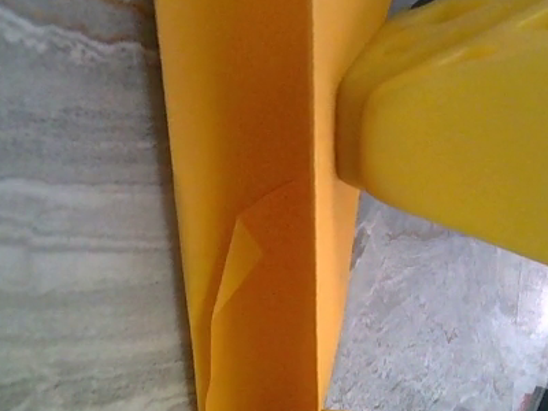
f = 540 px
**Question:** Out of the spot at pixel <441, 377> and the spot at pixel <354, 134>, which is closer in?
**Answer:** spot at pixel <354, 134>

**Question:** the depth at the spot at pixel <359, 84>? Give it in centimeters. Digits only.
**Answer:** 7.4

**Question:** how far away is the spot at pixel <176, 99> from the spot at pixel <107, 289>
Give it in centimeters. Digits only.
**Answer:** 2.4

